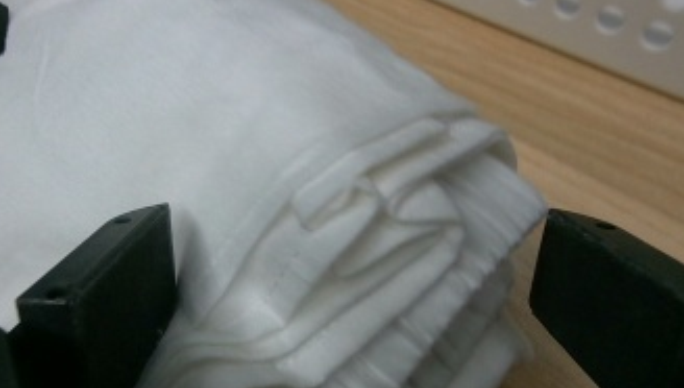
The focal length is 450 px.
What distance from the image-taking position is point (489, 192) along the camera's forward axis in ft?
0.31

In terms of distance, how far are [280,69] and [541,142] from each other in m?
0.10

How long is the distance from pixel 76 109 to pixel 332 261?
0.08 meters

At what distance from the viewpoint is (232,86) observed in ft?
0.33

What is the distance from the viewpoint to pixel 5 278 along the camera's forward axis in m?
0.10

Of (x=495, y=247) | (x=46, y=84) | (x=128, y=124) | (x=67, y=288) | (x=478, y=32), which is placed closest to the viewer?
(x=67, y=288)

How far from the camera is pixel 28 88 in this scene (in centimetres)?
12.3

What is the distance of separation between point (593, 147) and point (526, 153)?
0.071ft

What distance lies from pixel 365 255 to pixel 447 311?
0.059 feet

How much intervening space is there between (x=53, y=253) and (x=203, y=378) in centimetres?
5.3

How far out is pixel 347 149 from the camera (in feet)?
0.28

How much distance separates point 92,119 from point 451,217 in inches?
3.38

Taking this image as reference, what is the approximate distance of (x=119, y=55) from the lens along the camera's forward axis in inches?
4.35

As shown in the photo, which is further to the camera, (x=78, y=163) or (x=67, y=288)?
(x=78, y=163)

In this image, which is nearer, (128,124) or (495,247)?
(495,247)

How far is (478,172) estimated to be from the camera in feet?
0.32

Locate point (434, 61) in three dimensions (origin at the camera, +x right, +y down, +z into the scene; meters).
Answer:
(0.038, -0.055, 0.194)

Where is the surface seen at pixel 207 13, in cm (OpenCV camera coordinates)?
(-3.1, -4.2, 10.5)

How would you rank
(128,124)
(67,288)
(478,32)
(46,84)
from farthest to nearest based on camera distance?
(478,32) > (46,84) > (128,124) > (67,288)

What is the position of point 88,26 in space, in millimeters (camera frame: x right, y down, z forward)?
(-71, -47, 124)

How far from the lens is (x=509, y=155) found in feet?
0.30

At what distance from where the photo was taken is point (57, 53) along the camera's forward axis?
12.5cm

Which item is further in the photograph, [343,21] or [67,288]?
[343,21]
